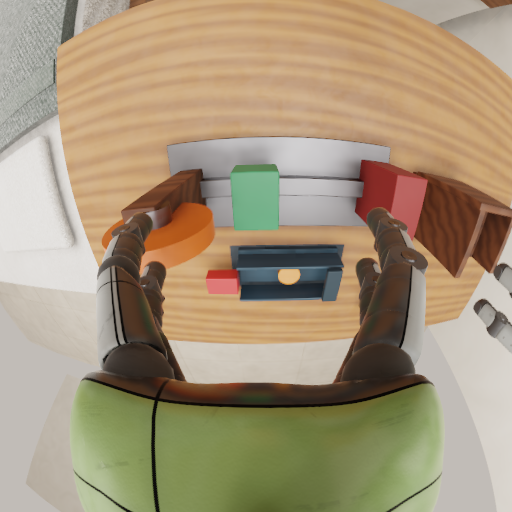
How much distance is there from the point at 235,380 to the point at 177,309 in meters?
2.14

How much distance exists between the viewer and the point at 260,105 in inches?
11.84

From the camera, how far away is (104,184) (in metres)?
0.37

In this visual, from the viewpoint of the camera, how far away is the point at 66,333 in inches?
80.94

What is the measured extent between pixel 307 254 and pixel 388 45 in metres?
0.45

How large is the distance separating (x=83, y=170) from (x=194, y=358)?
6.846 ft

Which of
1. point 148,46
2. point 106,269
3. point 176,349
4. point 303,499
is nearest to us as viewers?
point 303,499

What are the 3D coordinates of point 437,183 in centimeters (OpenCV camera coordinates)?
(30.9, -12.3, 27.6)

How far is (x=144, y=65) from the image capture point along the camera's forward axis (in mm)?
249

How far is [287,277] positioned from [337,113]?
1.058 ft

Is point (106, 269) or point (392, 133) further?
point (392, 133)

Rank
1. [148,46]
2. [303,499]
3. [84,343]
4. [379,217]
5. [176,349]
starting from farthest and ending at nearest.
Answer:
[84,343]
[176,349]
[148,46]
[379,217]
[303,499]

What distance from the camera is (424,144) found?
0.31m

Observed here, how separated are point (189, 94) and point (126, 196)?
0.23 metres

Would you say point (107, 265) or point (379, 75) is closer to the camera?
point (107, 265)

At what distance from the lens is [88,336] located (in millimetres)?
2006

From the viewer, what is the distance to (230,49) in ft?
0.81

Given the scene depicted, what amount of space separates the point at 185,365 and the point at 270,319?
2.03m

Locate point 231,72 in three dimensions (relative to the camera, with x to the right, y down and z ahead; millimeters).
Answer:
(-39, -293, 269)

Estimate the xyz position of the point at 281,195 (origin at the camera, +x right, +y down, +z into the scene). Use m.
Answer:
(0.041, -0.097, 0.348)

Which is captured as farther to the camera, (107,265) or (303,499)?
(107,265)

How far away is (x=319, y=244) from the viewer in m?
0.44

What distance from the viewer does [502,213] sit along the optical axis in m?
0.18
